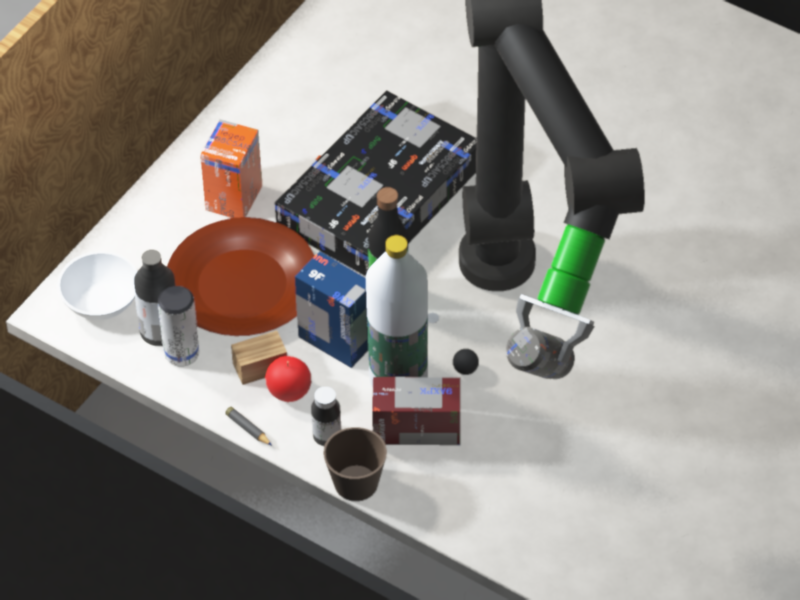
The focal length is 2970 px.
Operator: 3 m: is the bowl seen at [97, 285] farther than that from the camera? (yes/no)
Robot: Yes
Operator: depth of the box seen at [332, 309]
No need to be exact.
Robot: 4.4 m
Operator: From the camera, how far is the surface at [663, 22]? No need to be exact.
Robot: 4.9 m
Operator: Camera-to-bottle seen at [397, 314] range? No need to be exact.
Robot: 4.2 m
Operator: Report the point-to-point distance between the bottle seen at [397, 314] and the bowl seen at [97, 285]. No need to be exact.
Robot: 0.5 m
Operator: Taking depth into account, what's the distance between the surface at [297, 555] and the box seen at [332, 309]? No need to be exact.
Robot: 0.7 m
